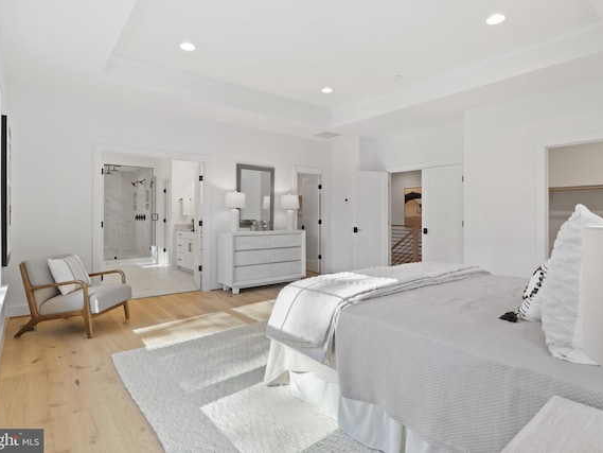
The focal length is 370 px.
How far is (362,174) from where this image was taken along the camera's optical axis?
634cm

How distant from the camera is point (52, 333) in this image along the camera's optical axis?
345 centimetres

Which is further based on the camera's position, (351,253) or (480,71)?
(351,253)

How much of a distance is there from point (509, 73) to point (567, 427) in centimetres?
376

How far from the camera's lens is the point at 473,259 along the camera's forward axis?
188 inches

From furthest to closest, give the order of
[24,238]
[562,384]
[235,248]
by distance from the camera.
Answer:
[235,248] > [24,238] > [562,384]

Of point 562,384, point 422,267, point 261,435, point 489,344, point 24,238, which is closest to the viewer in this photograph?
point 562,384

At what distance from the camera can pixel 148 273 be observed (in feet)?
23.2

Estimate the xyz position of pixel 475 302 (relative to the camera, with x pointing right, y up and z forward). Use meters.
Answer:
(0.92, -0.40, 1.93)

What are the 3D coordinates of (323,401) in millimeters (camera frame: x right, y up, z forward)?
(124, -970, 2047)

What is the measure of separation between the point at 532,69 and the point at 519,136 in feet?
3.29

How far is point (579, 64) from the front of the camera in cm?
335

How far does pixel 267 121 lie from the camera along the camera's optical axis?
5372 millimetres

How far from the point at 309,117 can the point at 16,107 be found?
355 cm

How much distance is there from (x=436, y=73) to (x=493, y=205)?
177 centimetres

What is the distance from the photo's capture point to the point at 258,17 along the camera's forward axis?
10.1 ft

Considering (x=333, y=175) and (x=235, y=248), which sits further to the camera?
(x=333, y=175)

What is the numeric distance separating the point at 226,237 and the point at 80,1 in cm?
323

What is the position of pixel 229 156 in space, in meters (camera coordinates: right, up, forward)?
(-1.09, 1.06, 5.62)

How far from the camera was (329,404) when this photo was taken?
79.3 inches

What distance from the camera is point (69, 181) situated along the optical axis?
14.3 ft

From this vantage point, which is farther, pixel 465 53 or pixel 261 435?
pixel 465 53

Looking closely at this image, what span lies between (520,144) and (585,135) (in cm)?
63
